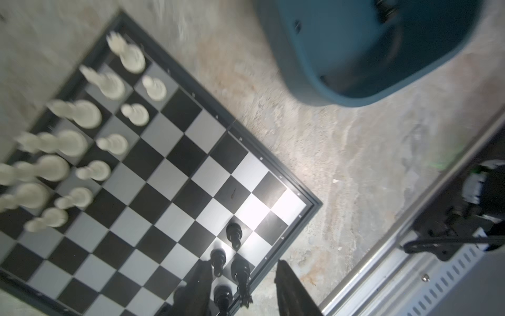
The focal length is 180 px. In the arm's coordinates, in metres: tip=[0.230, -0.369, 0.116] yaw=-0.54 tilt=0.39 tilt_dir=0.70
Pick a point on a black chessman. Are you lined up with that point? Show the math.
Black chessman: pixel (234, 231)
Spot straight below the gripper: (230, 213)
Gap right in the image ≈ 0.003 m
Gap up in the image ≈ -0.017 m
Image right, in the arm's axes = (cos(yaw), sin(yaw)) = (cos(-0.54), sin(-0.54)) = (0.858, -0.514)
Image up, in the arm's axes = (-sin(yaw), cos(yaw)) = (0.514, 0.858)
Move = gap right × image right + gap up × image up = 0.003 × (0.858, -0.514) + (-0.017) × (0.514, 0.858) = (-0.006, -0.016) m
Goal = tip + move = (0.230, -0.369) + (-0.006, -0.016) = (0.224, -0.385) m
Distance to move = √((-0.006)² + (-0.016)²) = 0.017 m
Lined up (within 0.02 m)? 0.017 < 0.02, so yes
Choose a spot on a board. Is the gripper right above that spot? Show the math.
Board: pixel (195, 178)
Spot straight below the gripper: (230, 213)
Gap right in the image ≈ -0.034 m
Gap up in the image ≈ 0.034 m
Image right, in the arm's axes = (cos(yaw), sin(yaw)) = (cos(-0.54), sin(-0.54)) = (0.858, -0.514)
Image up, in the arm's axes = (-sin(yaw), cos(yaw)) = (0.514, 0.858)
Move = gap right × image right + gap up × image up = -0.034 × (0.858, -0.514) + 0.034 × (0.514, 0.858) = (-0.012, 0.047) m
Goal = tip + move = (0.230, -0.369) + (-0.012, 0.047) = (0.218, -0.322) m
Distance to move = √((-0.012)² + 0.047²) = 0.049 m
Lined up (within 0.02 m)? 0.049 ≥ 0.02, so no
